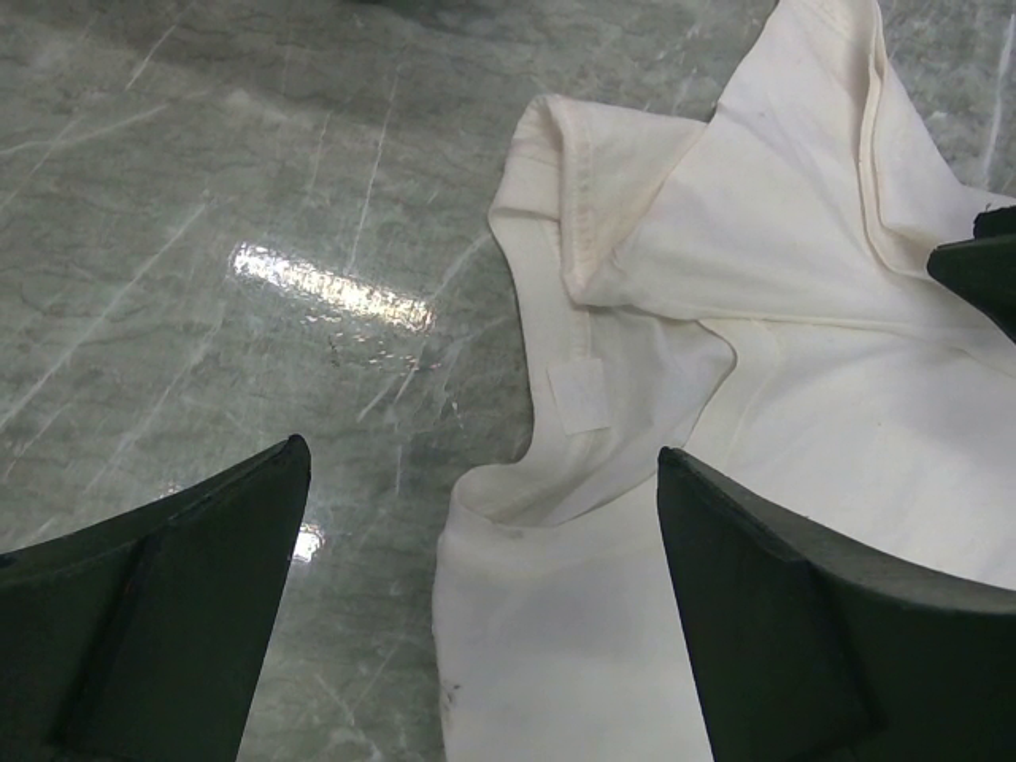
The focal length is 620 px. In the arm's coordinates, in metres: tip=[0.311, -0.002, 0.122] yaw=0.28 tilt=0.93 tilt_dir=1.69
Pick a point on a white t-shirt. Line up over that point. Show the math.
White t-shirt: pixel (732, 305)
Going straight down, the gripper lands at: (436, 435)
Gap right in the image ≈ 0.122 m
Gap up in the image ≈ 0.056 m
Image right, in the arm's axes = (cos(yaw), sin(yaw)) = (cos(0.28), sin(0.28)) = (0.961, 0.276)
Image up, in the arm's axes = (-sin(yaw), cos(yaw)) = (-0.276, 0.961)
Move = gap right * image right + gap up * image up = 0.122 * (0.961, 0.276) + 0.056 * (-0.276, 0.961) = (0.102, 0.087) m
Target = tip + move = (0.311, -0.002) + (0.102, 0.087) = (0.413, 0.085) m
Length of the move = sqrt(0.102^2 + 0.087^2) = 0.134 m
Lined up before the move (within 0.02 m)? 0.134 >= 0.02, so no
